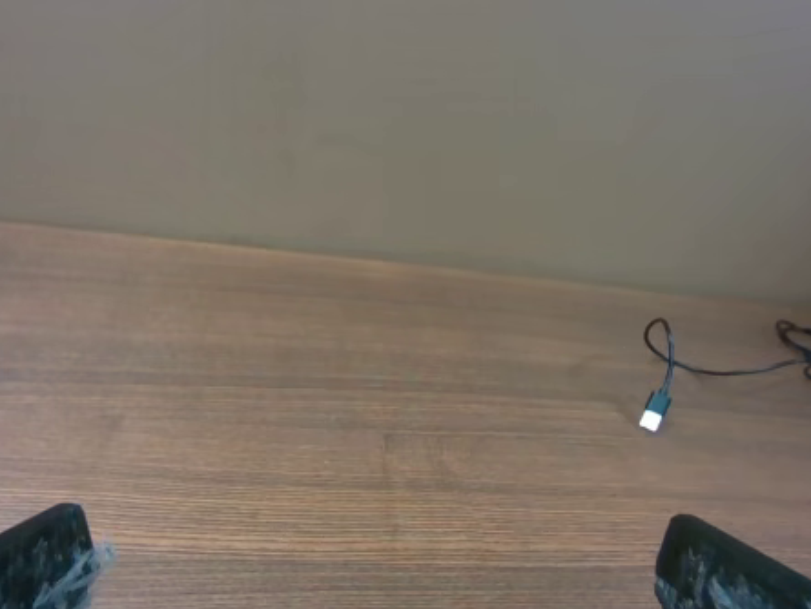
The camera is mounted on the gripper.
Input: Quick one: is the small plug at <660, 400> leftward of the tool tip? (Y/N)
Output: N
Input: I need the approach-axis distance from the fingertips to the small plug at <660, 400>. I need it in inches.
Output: 12.3 in
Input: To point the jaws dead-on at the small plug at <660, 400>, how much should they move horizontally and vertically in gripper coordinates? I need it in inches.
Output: right by 8.4 in, then down by 6.9 in
